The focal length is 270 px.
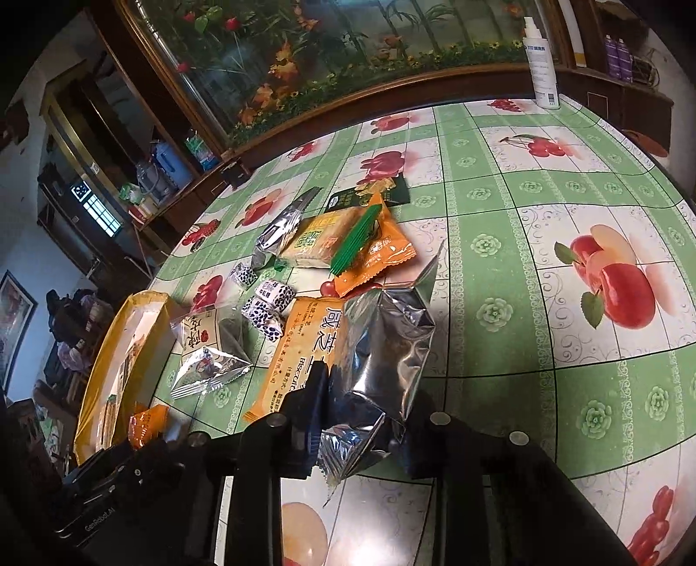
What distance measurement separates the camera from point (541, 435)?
0.307ft

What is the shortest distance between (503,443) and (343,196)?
267mm

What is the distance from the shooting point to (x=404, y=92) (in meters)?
0.837

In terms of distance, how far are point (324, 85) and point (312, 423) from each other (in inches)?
51.78

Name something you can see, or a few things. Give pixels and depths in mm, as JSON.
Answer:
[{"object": "long orange biscuit pack", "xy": [300, 348], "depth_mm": 159}, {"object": "crumpled silver packet", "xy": [385, 353], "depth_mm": 89}]

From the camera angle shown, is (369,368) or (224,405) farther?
(224,405)

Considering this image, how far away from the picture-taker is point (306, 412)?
0.274 feet

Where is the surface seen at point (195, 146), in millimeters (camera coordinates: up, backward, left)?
(869, -1140, 903)

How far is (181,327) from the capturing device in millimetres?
199

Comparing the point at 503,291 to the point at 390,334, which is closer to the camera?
the point at 390,334

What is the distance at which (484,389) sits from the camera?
121 millimetres

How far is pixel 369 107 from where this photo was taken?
917 mm

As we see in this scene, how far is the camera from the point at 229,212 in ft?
1.491

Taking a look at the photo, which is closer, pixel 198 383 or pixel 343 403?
pixel 343 403

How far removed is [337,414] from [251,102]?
144.4 cm

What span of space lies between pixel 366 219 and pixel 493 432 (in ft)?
0.502

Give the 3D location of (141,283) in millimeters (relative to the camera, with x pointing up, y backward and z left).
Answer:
(233, -2887, 3013)

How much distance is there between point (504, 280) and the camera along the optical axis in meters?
0.152
